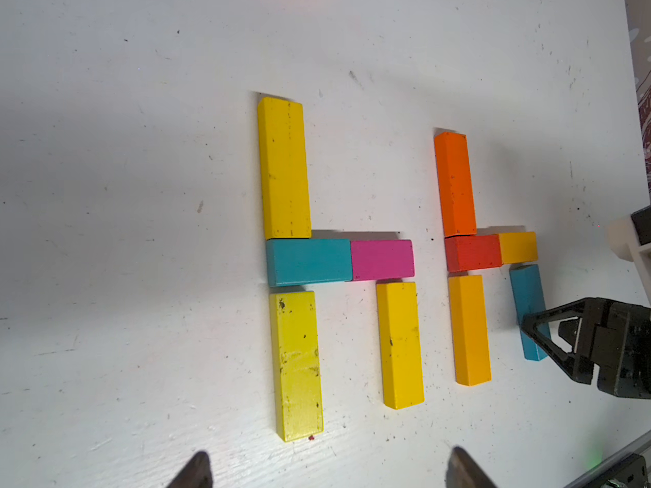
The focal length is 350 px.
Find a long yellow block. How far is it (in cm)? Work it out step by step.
Position in the image: (395, 294)
Edge pixels: (380, 347), (419, 344)
Span in the image = √((419 - 380)² + (347 - 344)²) = 39 px
Real span ≈ 3.1 cm
Distance = focal length · real span / span in the image = 350 · 3.1 / 39 = 27.8 cm
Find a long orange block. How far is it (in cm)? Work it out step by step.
Position in the image: (449, 142)
Edge pixels: (449, 133), (461, 235)
Span in the image = √((461 - 449)² + (235 - 133)²) = 103 px
Real span ≈ 8.8 cm
Distance = focal length · real span / span in the image = 350 · 8.8 / 103 = 29.9 cm
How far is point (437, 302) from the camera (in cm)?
30.7
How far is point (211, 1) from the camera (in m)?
0.23
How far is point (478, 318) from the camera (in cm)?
31.1
